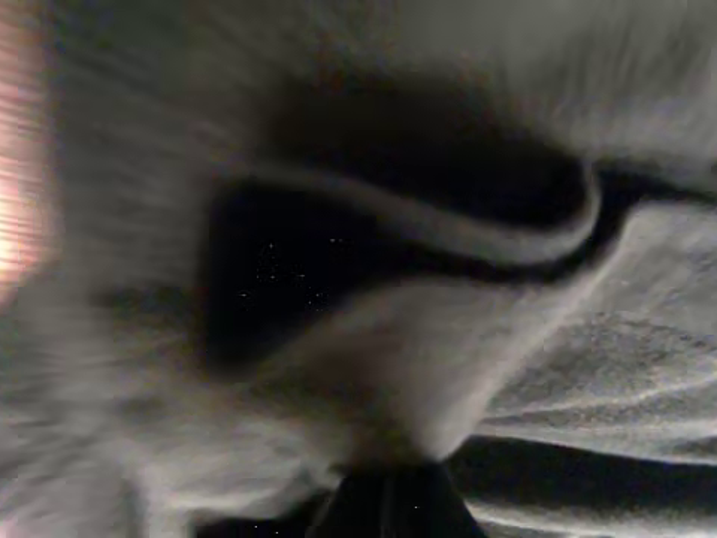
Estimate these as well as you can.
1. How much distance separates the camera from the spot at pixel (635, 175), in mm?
78
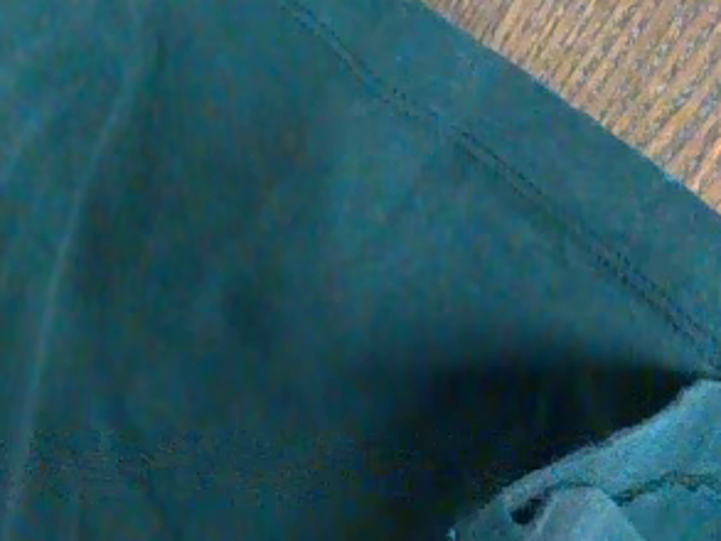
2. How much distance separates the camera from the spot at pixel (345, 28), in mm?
214
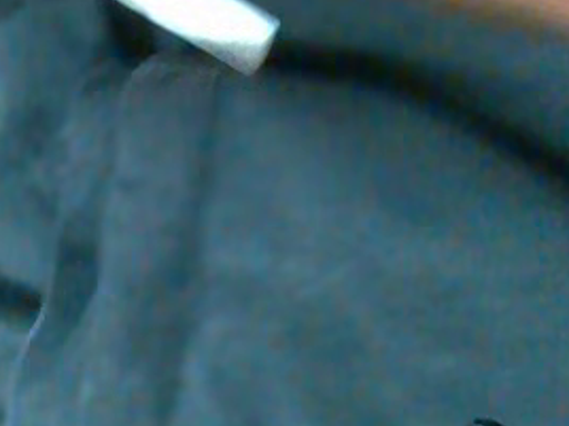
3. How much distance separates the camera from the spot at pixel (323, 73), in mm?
193
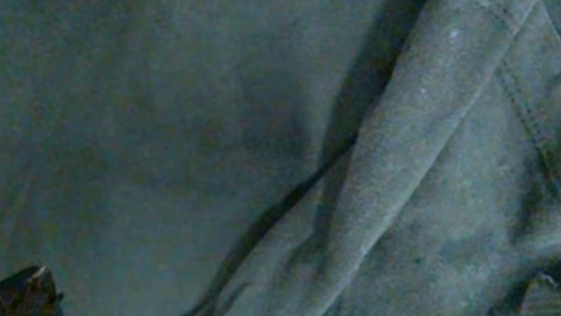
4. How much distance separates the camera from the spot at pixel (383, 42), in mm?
197
